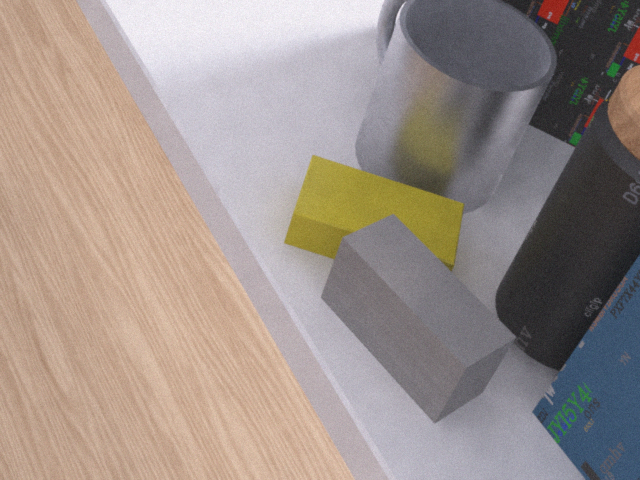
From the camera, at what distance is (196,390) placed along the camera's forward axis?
1.429 meters

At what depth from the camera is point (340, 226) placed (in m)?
0.494

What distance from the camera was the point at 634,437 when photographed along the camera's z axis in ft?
1.392

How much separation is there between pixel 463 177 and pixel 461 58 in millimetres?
79

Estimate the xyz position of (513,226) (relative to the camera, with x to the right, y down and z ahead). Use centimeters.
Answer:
(10.3, -0.7, 55.7)

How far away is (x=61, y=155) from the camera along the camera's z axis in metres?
1.668

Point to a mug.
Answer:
(447, 111)

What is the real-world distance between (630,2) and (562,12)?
0.037 meters

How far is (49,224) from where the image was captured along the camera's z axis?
1.566m

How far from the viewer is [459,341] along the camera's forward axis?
43.7 cm

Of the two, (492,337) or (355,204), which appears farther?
(355,204)

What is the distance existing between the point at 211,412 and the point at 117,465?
0.149 metres

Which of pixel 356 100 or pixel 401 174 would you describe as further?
pixel 356 100

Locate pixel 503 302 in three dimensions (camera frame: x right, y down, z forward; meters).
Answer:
(0.087, 0.030, 0.497)

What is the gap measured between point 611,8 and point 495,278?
160 mm

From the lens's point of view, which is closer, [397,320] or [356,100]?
[397,320]

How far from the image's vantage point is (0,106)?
1711 millimetres

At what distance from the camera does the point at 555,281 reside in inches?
18.06
